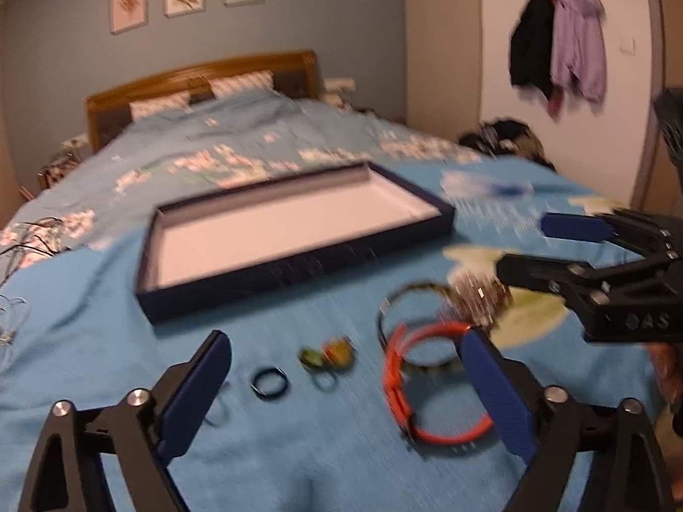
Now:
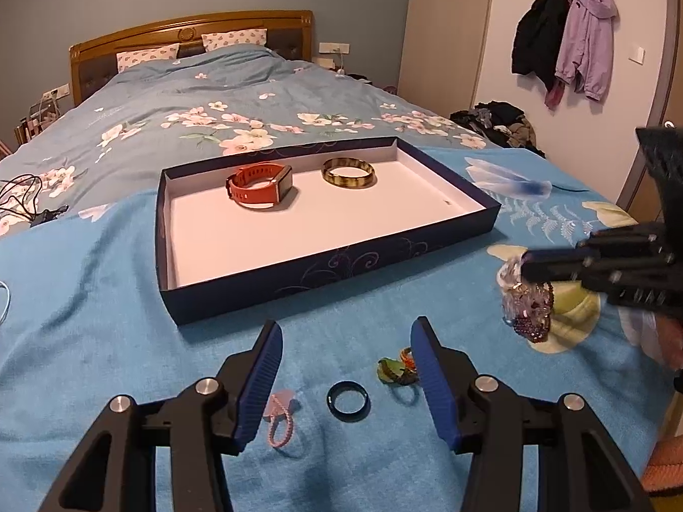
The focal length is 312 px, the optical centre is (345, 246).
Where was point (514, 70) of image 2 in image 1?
[513, 84]
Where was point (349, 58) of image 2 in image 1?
[356, 93]
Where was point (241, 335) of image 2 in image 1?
[200, 329]
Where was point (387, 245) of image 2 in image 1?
[332, 253]
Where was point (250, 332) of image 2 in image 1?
[206, 328]
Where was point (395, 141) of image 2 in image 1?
[367, 163]
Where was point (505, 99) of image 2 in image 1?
[509, 114]
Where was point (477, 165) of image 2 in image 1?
[454, 176]
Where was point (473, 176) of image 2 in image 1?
[445, 187]
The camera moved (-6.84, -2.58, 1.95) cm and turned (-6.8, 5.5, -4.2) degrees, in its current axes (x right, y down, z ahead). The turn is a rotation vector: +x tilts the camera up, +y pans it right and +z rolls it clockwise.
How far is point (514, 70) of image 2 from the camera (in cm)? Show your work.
In image 1: (513, 84)
Lens distortion: too large to triangulate
Depth by eye: about 140.8 cm
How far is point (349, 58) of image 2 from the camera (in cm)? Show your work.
In image 1: (356, 93)
Lens distortion: too large to triangulate
Depth by eye: about 223.1 cm
